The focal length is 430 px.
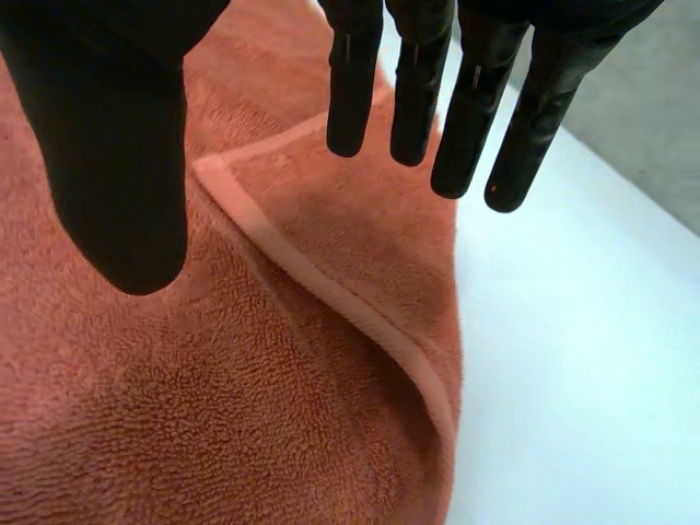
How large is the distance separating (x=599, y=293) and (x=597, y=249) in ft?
0.206

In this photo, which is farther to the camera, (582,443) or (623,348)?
(623,348)

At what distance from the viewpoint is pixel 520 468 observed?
181mm

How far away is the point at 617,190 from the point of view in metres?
0.490

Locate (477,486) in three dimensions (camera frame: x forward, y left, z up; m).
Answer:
(0.168, -0.052, -0.089)

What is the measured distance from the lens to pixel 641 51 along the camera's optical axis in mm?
501

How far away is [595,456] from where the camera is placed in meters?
0.204

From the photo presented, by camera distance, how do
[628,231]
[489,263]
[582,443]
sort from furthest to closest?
[628,231]
[489,263]
[582,443]

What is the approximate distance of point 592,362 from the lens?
249 mm

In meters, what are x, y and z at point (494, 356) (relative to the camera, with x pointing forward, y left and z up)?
(0.216, -0.075, -0.049)

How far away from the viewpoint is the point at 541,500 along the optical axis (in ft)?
0.574

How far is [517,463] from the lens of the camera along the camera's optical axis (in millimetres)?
182

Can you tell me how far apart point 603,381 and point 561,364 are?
3.1 centimetres

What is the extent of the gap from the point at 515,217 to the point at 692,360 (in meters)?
0.163

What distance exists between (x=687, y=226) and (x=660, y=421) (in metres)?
0.408

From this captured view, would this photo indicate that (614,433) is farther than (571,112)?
No

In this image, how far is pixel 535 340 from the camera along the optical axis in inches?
9.39

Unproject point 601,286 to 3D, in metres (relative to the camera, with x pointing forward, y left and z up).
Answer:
(0.315, -0.187, -0.020)

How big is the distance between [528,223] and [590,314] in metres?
0.079

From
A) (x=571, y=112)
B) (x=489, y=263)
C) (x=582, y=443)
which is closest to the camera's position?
(x=582, y=443)

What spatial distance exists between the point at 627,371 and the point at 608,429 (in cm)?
5.7

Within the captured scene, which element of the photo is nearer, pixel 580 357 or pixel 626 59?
pixel 580 357

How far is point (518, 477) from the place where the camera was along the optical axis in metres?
0.178
